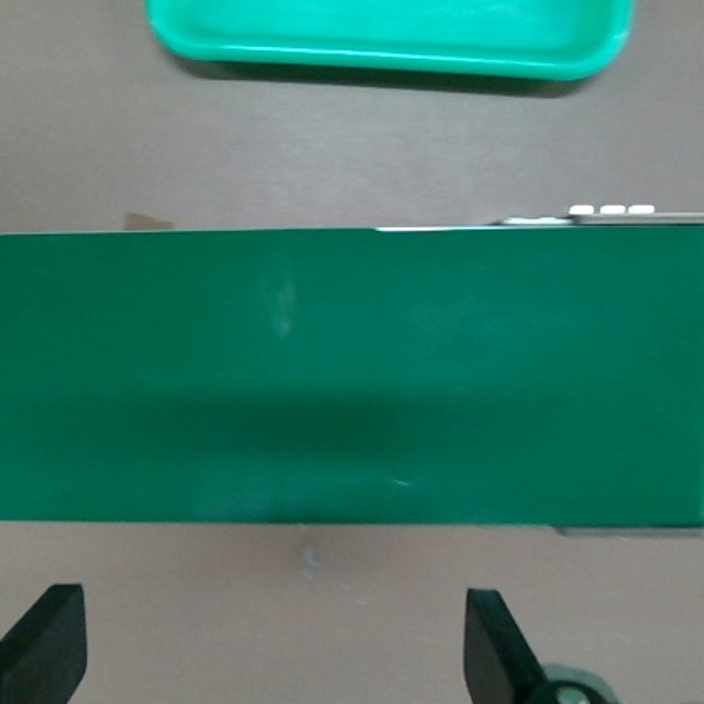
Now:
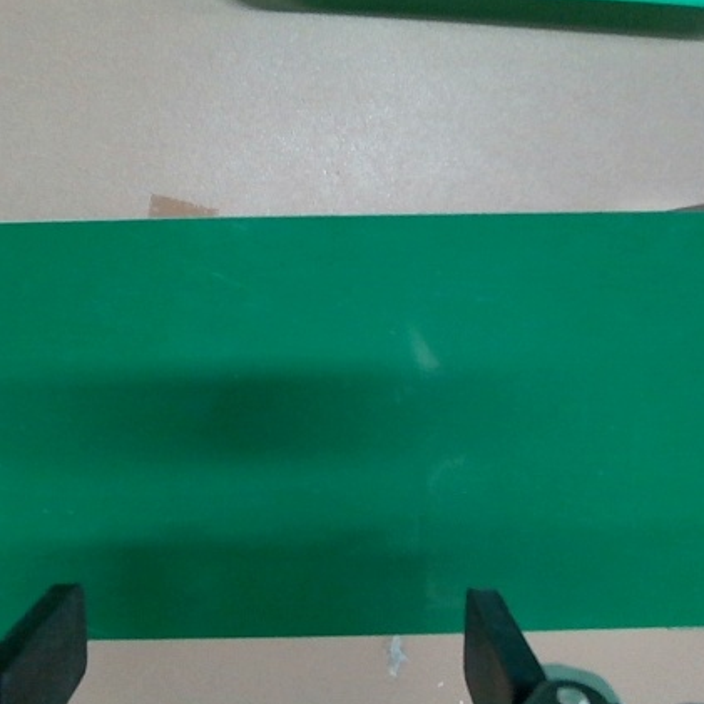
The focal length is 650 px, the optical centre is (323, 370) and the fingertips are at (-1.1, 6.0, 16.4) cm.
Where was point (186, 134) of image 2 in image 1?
[151, 169]
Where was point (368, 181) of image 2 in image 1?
[284, 202]
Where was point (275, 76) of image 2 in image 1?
[215, 126]
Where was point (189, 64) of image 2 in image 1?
[153, 119]
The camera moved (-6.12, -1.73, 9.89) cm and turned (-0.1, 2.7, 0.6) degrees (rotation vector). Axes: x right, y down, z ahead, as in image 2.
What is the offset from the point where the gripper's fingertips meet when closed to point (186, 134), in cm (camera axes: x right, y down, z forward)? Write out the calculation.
Same point in image 1: (151, 169)
Lens distortion: small
Corrected for the turn = (151, 169) rotated by (0.1, -2.7, -0.6) degrees = (116, 167)
Parallax in x = 116 - 186 = -70 px
Pixels from centre = 116 - 323 = -207 px
Depth = (focal length * move right - pixels from centre * move ahead) / parallax = (650 * (-6.12) - (-207) * 9.89) / (-70) = (-3978 - (-2047.23)) / (-70) = -1930.77 / (-70) = 27.6 cm
Right of the camera = (x - centre x) * depth / focal length = (186 - 323) * 27.6 / 650 = -5.8 cm
Down from the camera = (y - centre y) * depth / focal length = (134 - 370) * 27.6 / 650 = -10.0 cm
Offset = (right, down, depth) - fingertips = (-5.8, -10.0, 27.6) - (-1.1, 6.0, 16.4) = (-4.7, -16.0, 11.2) cm
Between the fingers? no
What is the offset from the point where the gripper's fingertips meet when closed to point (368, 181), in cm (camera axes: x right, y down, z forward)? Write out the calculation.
Same point in image 1: (284, 202)
Lens distortion: small
Corrected for the turn = (284, 202) rotated by (0.1, -2.7, -0.6) degrees = (251, 201)
Parallax in x = 251 - 368 = -117 px
Pixels from centre = 251 - 323 = -72 px
Depth = (focal length * move right - pixels from centre * move ahead) / parallax = (650 * (-6.12) - (-72) * 9.89) / (-117) = (-3978 - (-712.08)) / (-117) = -3265.92 / (-117) = 27.9 cm
Right of the camera = (x - centre x) * depth / focal length = (368 - 323) * 27.9 / 650 = 1.9 cm
Down from the camera = (y - centre y) * depth / focal length = (181 - 370) * 27.9 / 650 = -8.1 cm
Offset = (right, down, depth) - fingertips = (1.9, -8.1, 27.9) - (-1.1, 6.0, 16.4) = (3.0, -14.1, 11.5) cm
Between the fingers? no
